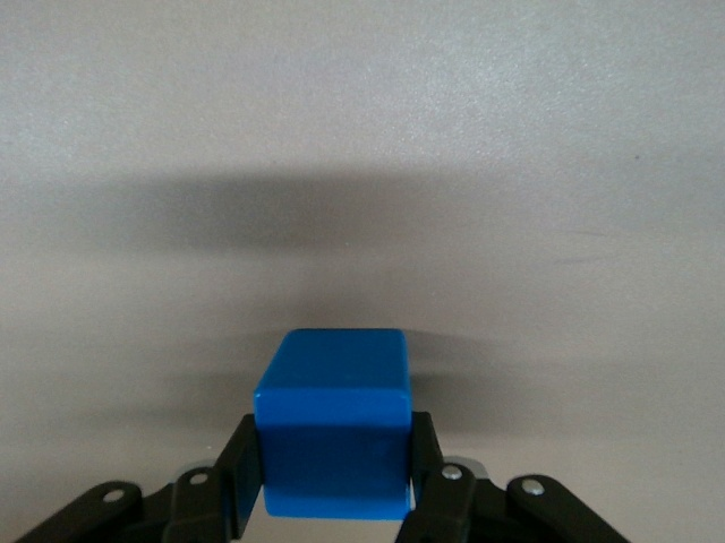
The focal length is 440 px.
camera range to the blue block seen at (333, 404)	14 centimeters
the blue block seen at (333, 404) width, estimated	5 centimeters
